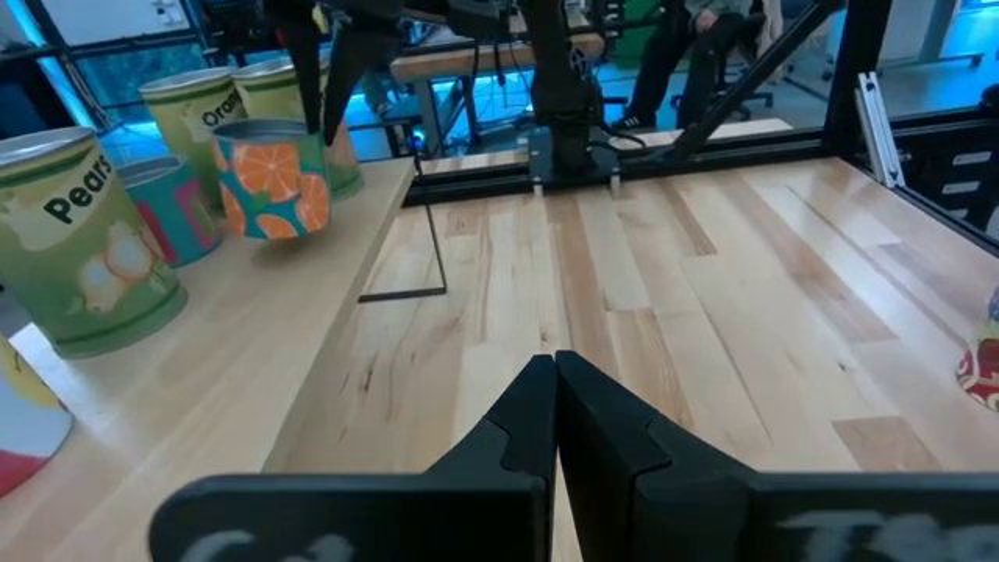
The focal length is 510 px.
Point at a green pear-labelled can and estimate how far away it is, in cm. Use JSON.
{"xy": [86, 242], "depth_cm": 23.6}
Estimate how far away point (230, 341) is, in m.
0.25
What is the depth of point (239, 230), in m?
0.30
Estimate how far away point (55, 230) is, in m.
0.23
